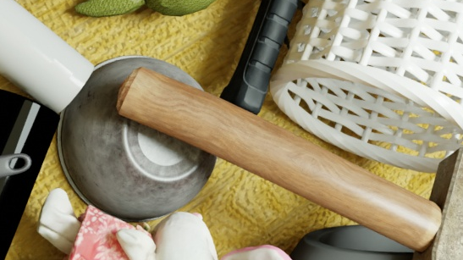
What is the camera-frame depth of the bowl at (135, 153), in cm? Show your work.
Opposite edges: (134, 55), (134, 222)
Real size parallel to the image plane ≈ 13.9 cm
Apparent size = 222 - 55 = 167 px
Focal length ≈ 780 px
Distance = focal length · real size / apparent size = 780 · 13.9 / 167 = 64.9 cm
